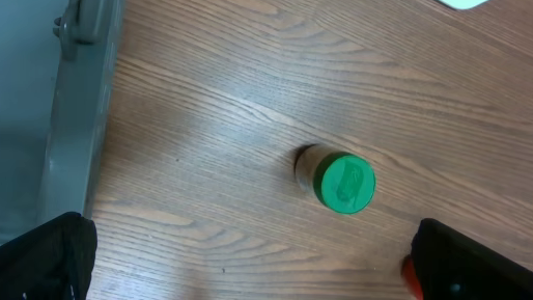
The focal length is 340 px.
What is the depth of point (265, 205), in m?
0.435
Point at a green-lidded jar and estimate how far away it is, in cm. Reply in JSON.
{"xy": [334, 173], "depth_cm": 36.0}
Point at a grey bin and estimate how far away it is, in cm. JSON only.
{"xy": [16, 82], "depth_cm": 35.9}
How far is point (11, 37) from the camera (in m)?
0.357
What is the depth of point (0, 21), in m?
0.354
